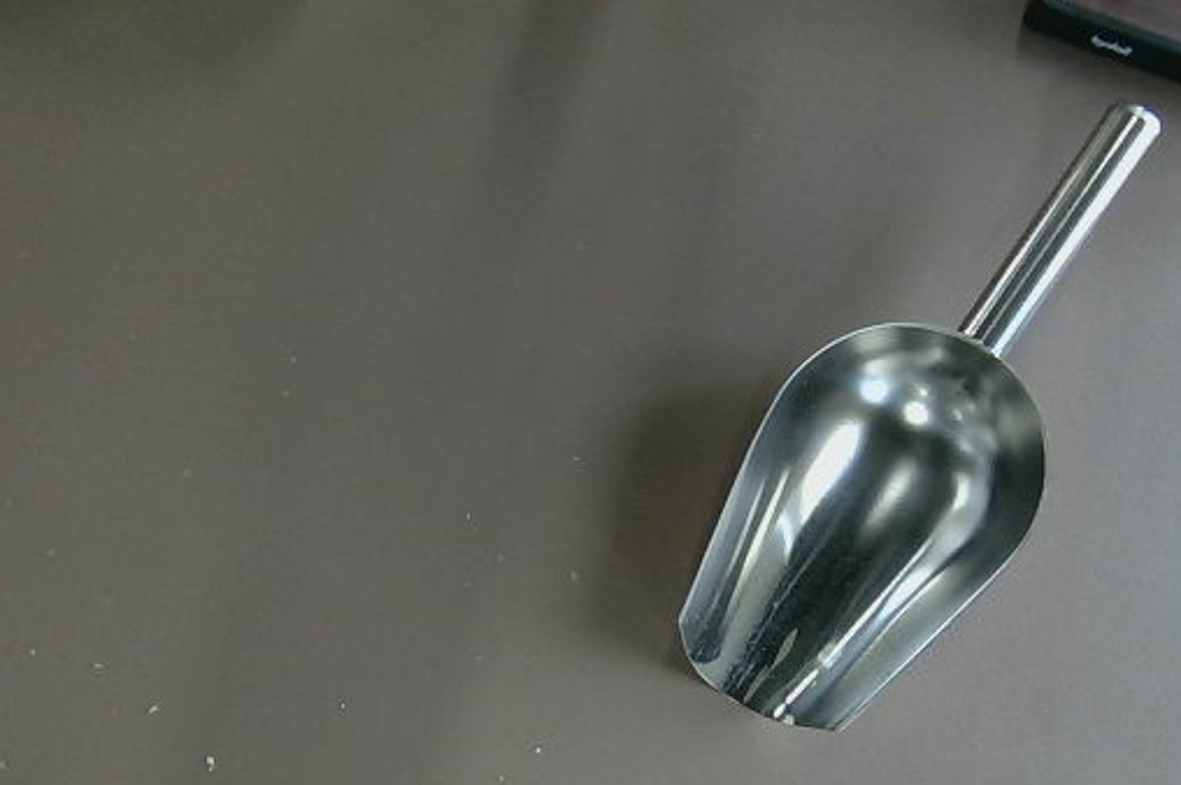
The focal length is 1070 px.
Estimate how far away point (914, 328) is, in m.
0.354
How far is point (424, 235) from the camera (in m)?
0.386
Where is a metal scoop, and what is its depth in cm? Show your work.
Position in the image: (884, 495)
Edge pixels: (826, 347), (1042, 455)
Span in pixels = sqrt((1042 - 826)^2 + (455 - 347)^2) = 241 px
Actual span: about 8.0 cm
Distance = focal length * actual span / span in pixels = 1070 * 8.0 / 241 = 35.5 cm
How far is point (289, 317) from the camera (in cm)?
38.1
